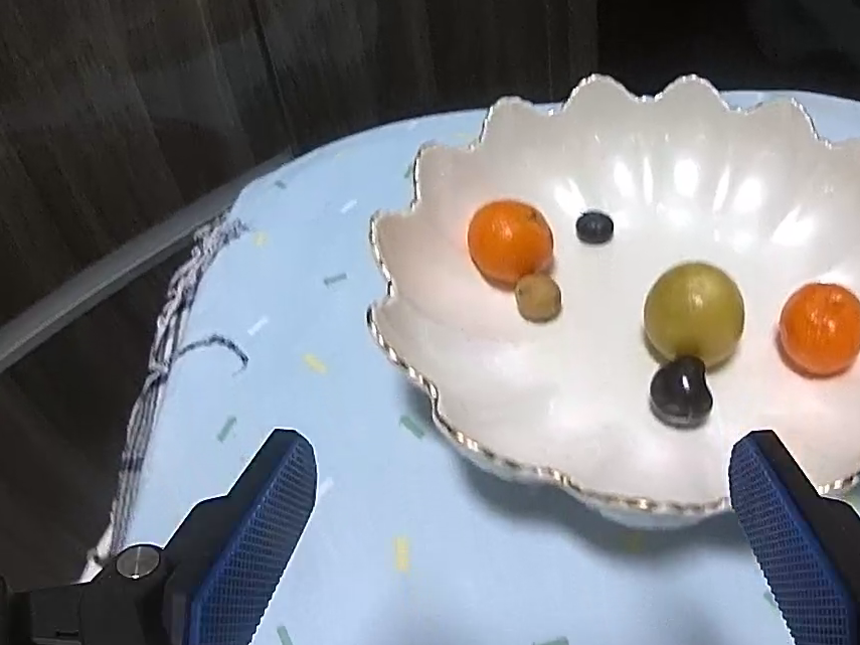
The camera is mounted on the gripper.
Which vertical direction in the frame gets the white scalloped bowl @ <749, 193> over to the yellow-green fruit @ <693, 311>?
A) up
B) down
B)
Moving the white scalloped bowl @ <749, 193> toward the dark fruit @ <682, 397>: up or down, as seen in the picture?
A) down
B) up
A)
Is the yellow-green fruit @ <693, 311> too wide for a 2.4cm grip?
A) Yes
B) No
A)
